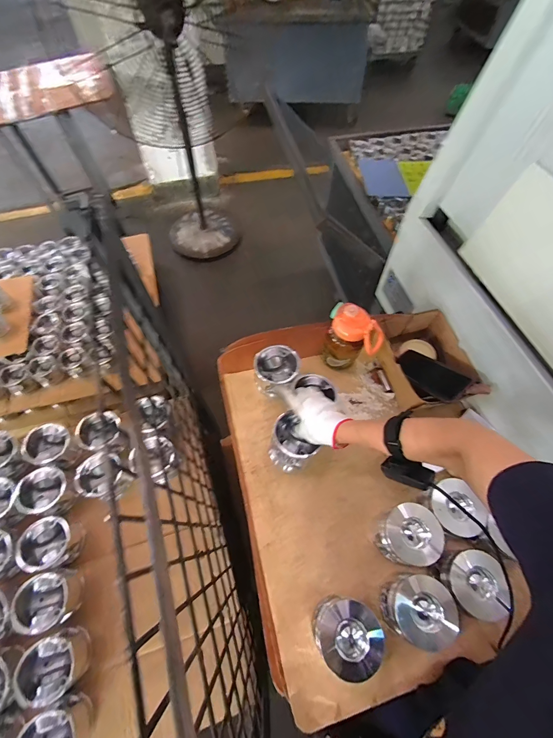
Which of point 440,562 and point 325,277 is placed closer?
point 440,562

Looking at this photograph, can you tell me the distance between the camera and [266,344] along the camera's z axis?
0.803 m

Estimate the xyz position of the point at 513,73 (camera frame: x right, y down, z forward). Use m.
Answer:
(0.388, -0.484, 0.536)

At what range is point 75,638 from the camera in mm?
605

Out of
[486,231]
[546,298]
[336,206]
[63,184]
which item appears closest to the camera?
[546,298]

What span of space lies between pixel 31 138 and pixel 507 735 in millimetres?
2418

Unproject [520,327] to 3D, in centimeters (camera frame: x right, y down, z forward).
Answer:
(42.2, -7.1, 56.7)

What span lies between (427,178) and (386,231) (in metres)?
0.302

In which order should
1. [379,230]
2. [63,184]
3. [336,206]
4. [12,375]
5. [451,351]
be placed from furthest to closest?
[63,184], [336,206], [12,375], [379,230], [451,351]

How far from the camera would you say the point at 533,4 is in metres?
0.517

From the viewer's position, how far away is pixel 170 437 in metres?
0.812

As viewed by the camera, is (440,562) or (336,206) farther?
(336,206)

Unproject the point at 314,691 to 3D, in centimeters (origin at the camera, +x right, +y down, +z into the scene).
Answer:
(5.8, 49.4, 50.3)

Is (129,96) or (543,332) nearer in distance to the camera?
(543,332)

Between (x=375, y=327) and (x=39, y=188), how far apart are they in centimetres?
193.9

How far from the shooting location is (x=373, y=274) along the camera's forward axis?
1000mm

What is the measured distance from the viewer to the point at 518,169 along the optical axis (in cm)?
53.6

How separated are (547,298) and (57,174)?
2254mm

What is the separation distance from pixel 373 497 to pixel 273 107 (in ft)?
3.787

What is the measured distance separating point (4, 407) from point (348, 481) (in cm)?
131.1

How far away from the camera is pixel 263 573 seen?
57.6 centimetres

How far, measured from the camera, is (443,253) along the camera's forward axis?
28.23 inches

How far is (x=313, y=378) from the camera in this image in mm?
674
